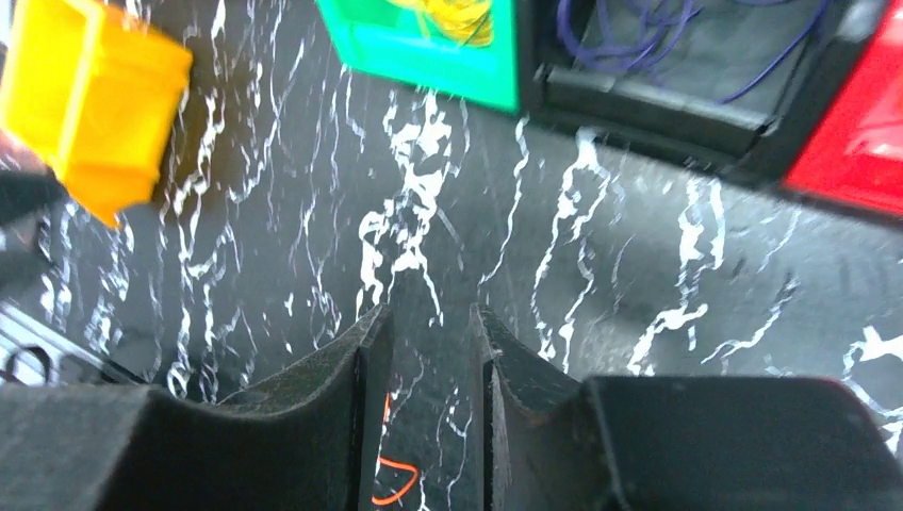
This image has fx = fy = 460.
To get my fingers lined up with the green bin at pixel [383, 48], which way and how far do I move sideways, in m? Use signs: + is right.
-0.028
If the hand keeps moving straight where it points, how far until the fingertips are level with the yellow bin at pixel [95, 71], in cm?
24.3
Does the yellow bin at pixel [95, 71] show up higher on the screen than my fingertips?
yes
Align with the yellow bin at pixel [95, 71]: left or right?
left
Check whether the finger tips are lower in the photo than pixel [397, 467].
no
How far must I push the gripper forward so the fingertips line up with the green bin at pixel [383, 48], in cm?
17.3
